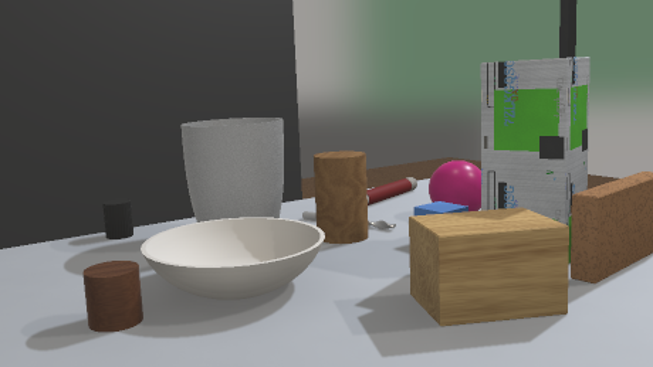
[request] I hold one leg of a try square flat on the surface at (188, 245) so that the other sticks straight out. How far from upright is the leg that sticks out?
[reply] 53 deg
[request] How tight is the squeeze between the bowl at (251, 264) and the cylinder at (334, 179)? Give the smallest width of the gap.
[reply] 5 cm
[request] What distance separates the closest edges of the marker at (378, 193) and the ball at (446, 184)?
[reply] 7 cm
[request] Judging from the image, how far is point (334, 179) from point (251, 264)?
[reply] 16 cm
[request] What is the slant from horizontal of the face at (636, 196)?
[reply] 90 deg
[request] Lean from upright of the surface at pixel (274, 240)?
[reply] 39 deg
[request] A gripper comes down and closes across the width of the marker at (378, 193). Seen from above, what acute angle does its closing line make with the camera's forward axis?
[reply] 53 deg
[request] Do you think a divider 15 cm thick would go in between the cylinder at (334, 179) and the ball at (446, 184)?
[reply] no
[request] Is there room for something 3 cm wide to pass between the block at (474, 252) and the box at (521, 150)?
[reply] yes
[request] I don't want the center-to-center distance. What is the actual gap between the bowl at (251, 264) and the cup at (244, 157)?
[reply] 3 cm
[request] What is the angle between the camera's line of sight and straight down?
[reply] 80 deg
